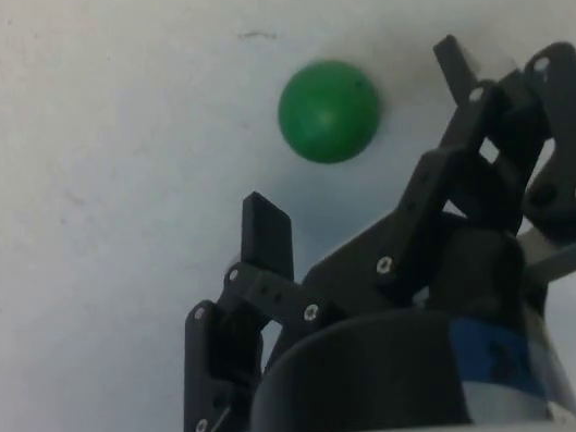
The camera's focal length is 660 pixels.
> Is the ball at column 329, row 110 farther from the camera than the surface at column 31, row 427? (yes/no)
No.
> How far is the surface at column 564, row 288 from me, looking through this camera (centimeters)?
38.0 cm.
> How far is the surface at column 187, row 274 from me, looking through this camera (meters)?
0.377 m.
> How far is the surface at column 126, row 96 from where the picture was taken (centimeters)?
30.6 cm.
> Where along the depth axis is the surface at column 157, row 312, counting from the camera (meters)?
0.396 m.
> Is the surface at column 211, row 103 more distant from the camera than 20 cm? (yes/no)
Yes.
